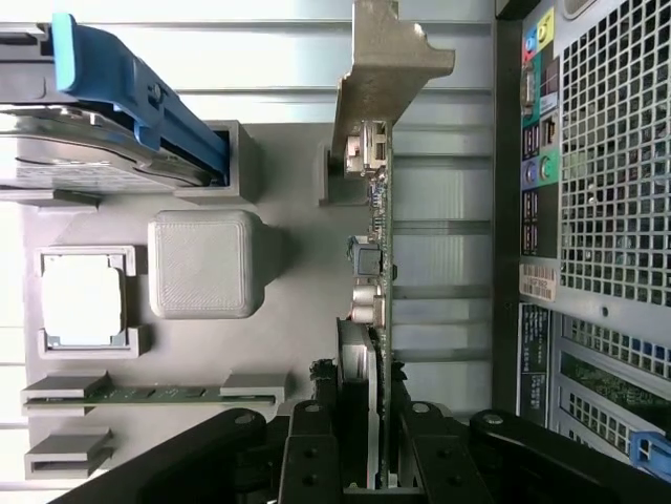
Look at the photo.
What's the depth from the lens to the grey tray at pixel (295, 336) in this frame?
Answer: The depth is 25 cm.
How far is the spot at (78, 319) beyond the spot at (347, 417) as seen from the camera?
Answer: Roughly 11 cm farther from the camera.
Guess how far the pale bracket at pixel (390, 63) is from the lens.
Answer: Maybe 9 cm.
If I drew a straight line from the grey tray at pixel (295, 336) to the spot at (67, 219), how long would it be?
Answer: That's roughly 15 cm.
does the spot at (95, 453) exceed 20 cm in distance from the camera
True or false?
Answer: true
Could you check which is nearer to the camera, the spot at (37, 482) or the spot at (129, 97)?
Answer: Closer: the spot at (129, 97)
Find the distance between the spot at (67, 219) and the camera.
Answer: I'd say 24 cm.
